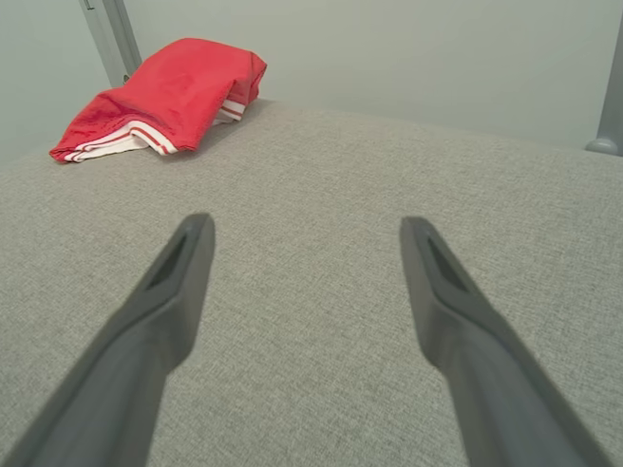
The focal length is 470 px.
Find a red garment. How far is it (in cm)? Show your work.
Position in the image: (190, 90)
Edges: (89, 158), (248, 52)
Size in pixels = sqrt((248 - 89)**2 + (158 - 52)**2) = 191 px
True size ~ 21.1 cm
Distance from the camera = focal length * true size / size in pixels = 470 * 21.1 / 191 = 51.9 cm
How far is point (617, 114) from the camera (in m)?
0.597
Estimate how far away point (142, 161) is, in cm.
45.3
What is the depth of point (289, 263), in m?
0.293
